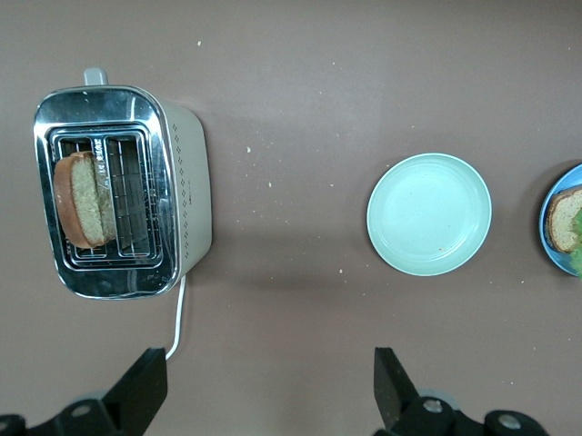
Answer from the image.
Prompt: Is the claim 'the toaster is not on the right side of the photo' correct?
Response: yes

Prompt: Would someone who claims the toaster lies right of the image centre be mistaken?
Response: yes

